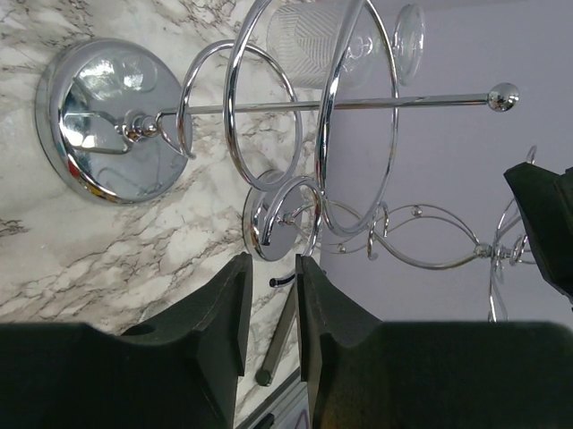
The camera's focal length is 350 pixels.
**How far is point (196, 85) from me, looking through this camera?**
15.7 inches

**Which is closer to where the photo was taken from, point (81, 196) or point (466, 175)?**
point (81, 196)

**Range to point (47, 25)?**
10.4 inches

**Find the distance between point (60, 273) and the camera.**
11.7 inches

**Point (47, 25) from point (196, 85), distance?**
6.1 inches

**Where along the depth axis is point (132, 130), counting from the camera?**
12.4 inches

